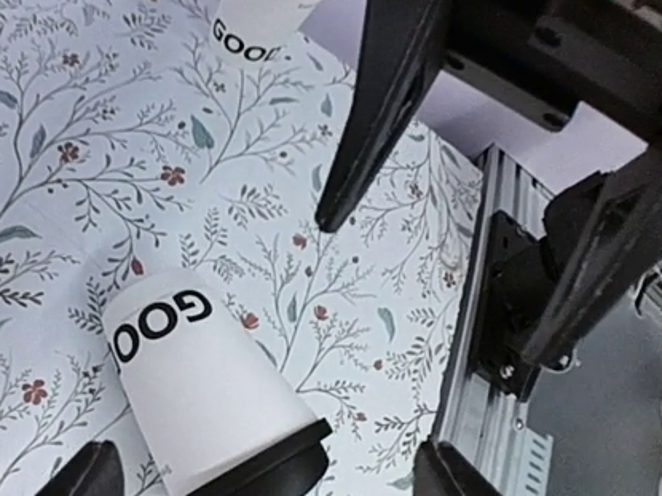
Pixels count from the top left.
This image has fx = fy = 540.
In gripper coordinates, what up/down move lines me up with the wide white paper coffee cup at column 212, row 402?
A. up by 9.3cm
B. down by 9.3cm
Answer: B
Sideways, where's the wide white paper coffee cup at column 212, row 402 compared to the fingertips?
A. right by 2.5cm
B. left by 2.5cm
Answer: B
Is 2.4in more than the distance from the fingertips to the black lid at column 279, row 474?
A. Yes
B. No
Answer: B
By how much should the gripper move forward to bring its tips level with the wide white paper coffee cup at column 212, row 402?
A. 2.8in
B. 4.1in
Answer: B
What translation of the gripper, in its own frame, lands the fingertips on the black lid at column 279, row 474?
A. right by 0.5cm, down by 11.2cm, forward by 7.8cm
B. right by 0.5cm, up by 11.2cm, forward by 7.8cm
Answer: A
